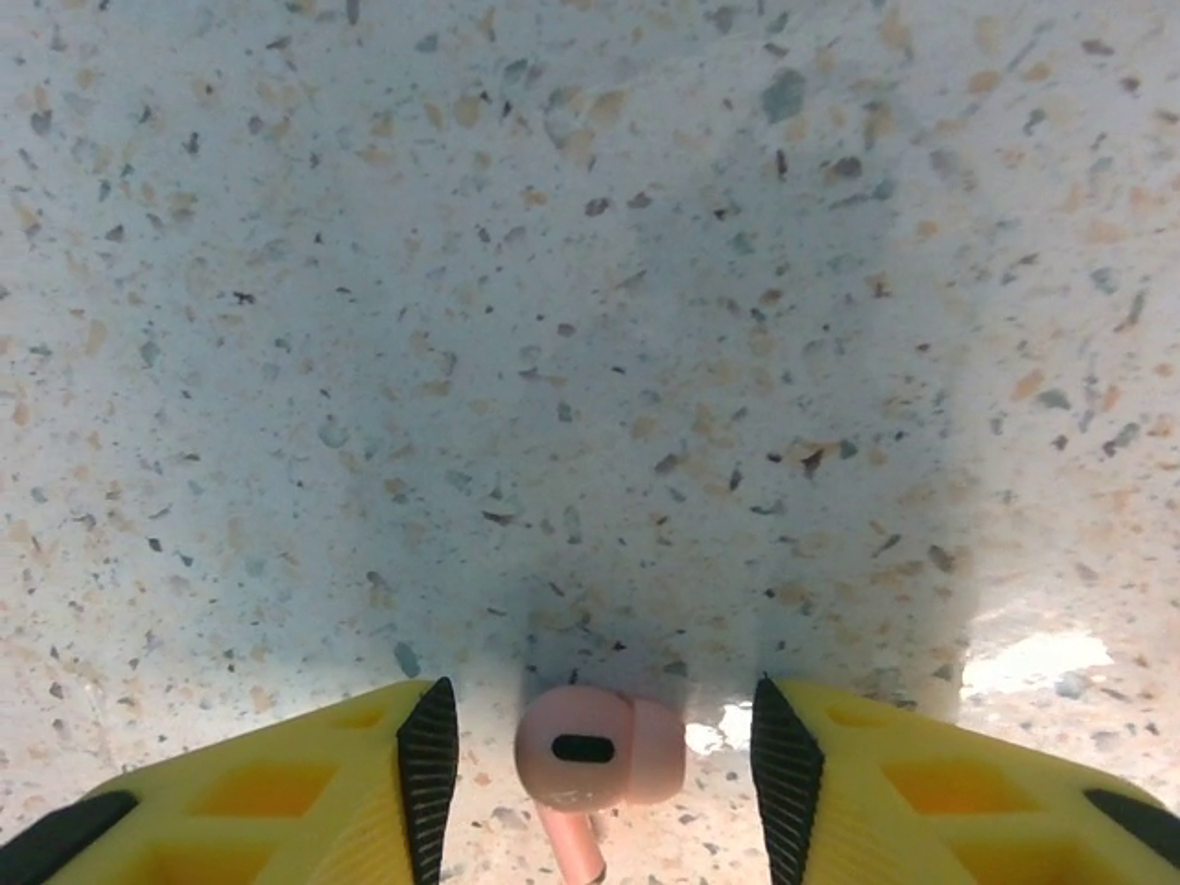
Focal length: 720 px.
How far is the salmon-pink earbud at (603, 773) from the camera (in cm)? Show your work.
True size ≈ 1.9 cm
Endpoints: (537, 802), (682, 739)
Size in the image = √((682 - 537)² + (802 - 739)²) = 158 px
Distance = focal length × true size / size in the image = 720 × 1.9 / 158 = 8.7 cm
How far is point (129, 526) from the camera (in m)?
0.106
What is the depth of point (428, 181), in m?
0.084
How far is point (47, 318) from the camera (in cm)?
9.9
